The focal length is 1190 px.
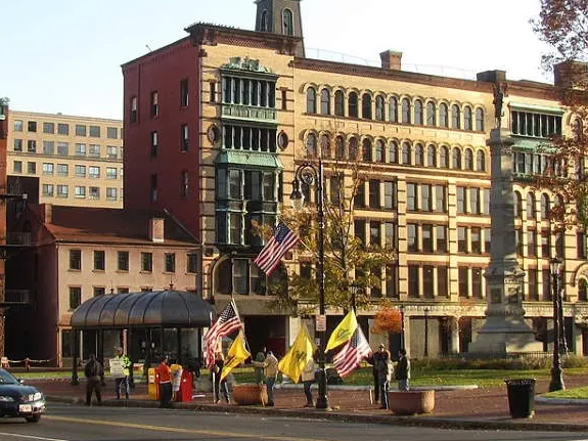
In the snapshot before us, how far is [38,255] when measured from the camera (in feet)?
253

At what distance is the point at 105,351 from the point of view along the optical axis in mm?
69582

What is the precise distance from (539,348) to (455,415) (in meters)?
22.8

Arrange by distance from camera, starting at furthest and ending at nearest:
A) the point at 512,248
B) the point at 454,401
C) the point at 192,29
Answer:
the point at 192,29 > the point at 512,248 > the point at 454,401

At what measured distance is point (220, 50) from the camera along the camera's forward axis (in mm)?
75483

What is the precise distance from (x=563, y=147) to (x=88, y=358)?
2108 cm

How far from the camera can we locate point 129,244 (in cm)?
7422

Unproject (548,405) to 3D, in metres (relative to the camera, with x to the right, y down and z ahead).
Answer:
(7.05, 5.14, 34.00)

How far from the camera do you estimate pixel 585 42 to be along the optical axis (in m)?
46.0

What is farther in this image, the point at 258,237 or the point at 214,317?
the point at 258,237

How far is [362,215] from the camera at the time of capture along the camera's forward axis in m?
80.5

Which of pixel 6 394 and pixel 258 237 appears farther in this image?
pixel 258 237

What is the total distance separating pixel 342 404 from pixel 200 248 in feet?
131

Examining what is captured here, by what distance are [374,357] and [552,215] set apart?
57.1ft

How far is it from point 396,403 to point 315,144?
47.2 m

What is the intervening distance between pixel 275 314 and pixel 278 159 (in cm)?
1002

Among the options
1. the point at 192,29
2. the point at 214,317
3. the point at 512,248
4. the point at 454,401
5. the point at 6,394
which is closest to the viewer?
the point at 6,394

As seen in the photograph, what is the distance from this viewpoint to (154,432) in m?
27.1

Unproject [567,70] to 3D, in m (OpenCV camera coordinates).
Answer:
(10.79, -5.97, 48.24)

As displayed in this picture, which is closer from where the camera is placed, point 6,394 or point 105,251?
point 6,394

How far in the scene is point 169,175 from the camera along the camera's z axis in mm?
78681

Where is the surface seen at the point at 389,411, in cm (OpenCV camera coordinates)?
(257, 521, 3299)

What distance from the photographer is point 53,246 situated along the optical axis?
7411 centimetres
